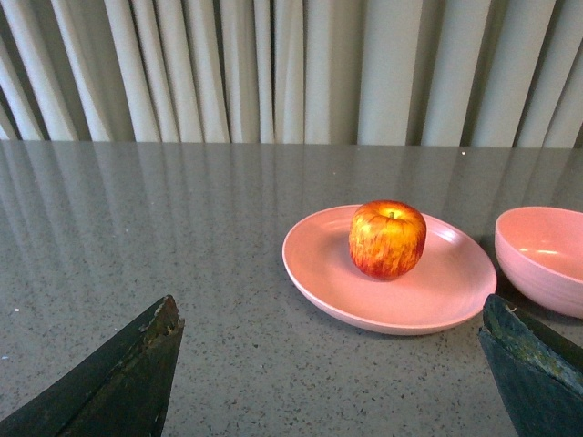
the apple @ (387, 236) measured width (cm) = 6.6
